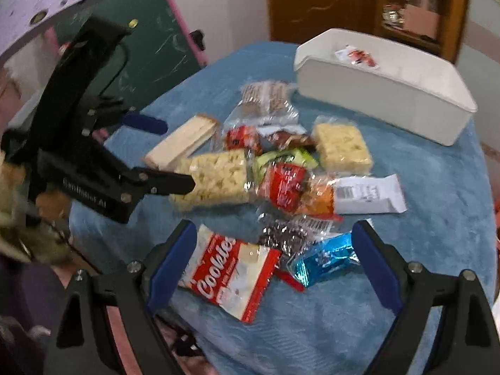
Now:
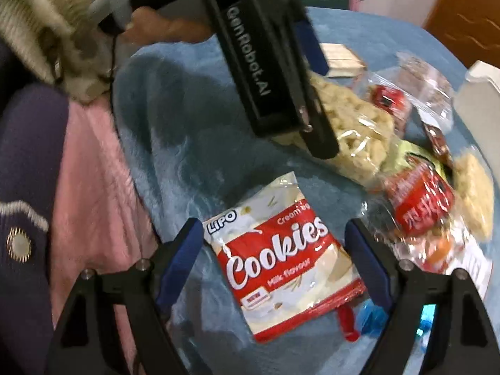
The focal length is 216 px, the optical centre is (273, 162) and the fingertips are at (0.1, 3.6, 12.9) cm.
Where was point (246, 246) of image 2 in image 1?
[201, 273]
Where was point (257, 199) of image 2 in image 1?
[195, 249]
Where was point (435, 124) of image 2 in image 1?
[275, 129]
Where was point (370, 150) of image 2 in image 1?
[233, 180]
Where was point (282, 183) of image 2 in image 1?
[199, 232]
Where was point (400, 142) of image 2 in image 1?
[255, 160]
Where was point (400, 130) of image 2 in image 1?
[255, 150]
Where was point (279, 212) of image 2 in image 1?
[206, 247]
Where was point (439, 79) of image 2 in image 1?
[272, 89]
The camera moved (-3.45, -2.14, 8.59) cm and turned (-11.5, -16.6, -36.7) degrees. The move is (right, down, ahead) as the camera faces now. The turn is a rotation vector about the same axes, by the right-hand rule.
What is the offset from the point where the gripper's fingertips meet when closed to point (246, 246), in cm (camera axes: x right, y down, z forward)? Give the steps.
In image 1: (201, 273)
Lens distortion: large, but it mostly cancels out here
With the camera's turn undone = (201, 273) rotated by (11.5, 16.6, 36.7) degrees = (233, 182)
Parallax in y = 182 - 246 = -64 px
Pixels from centre = 182 - 162 = 20 px
Depth = (focal length · move down - pixels from centre · move ahead) / parallax = (216 · (-2.14) - 20 · 8.59) / (-64) = (-462.24 - 171.8) / (-64) = -634.04 / (-64) = 9.9 cm
Right of the camera ≈ -1.3 cm
Down from the camera ≈ 4.1 cm
Offset = (right, down, depth) - fingertips = (-1.3, 4.1, 9.9) - (0.1, 3.6, 12.9) = (-1.4, 0.5, -3.0) cm
If I closed now, would that point be between the fingertips? maybe
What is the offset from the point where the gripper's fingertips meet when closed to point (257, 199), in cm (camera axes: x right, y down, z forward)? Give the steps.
In image 1: (195, 249)
Lens distortion: large, but it mostly cancels out here
With the camera's turn undone = (195, 249) rotated by (11.5, 16.6, 36.7) degrees = (240, 162)
Parallax in y = 162 - 199 = -37 px
Pixels from centre = 162 - 162 = 0 px
Depth = (focal length · move down - pixels from centre · move ahead) / parallax = (216 · (-2.14) - 0 · 8.59) / (-37) = (-462.24 - 0) / (-37) = -462.24 / (-37) = 12.5 cm
Right of the camera = (x - centre x) · depth / focal length = (257 - 273) · 12.5 / 216 = -0.9 cm
Down from the camera = (y - centre y) · depth / focal length = (199 - 162) · 12.5 / 216 = 2.1 cm
Offset = (right, down, depth) - fingertips = (-0.9, 2.1, 12.5) - (0.1, 3.6, 12.9) = (-1.0, -1.5, -0.4) cm
If I closed now, would that point be between the fingertips? maybe
